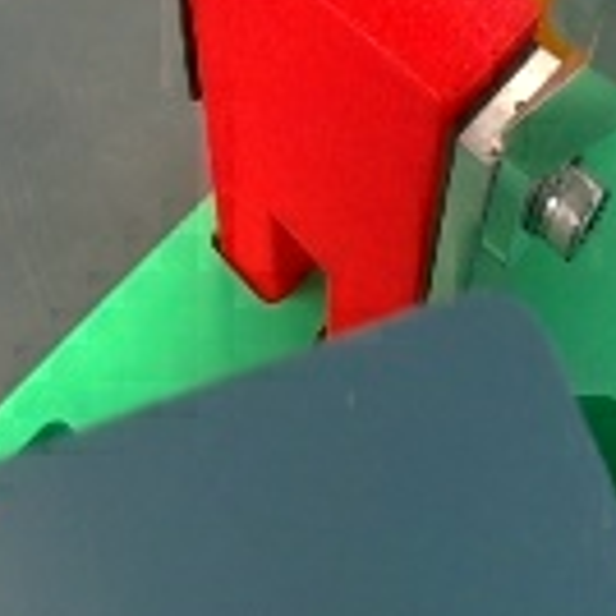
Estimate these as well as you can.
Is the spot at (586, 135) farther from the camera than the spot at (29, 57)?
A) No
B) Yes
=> A)
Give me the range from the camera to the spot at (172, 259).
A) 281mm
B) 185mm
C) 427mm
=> B)
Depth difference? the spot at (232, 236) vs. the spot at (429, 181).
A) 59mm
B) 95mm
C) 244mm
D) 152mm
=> A)
